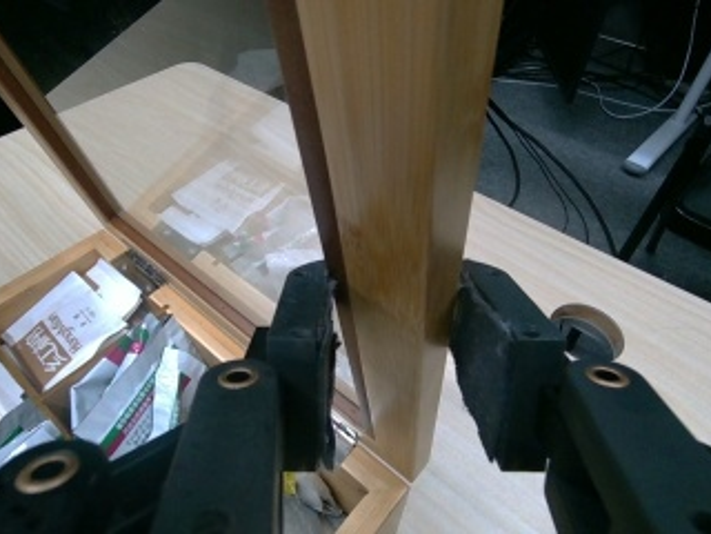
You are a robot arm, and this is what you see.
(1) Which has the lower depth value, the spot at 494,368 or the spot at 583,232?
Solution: the spot at 494,368
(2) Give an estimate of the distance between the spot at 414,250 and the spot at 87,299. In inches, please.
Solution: 9.6 in
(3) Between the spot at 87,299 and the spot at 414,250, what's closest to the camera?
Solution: the spot at 414,250
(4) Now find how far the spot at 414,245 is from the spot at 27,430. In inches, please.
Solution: 8.2 in
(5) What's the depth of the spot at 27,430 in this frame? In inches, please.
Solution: 7.9 in
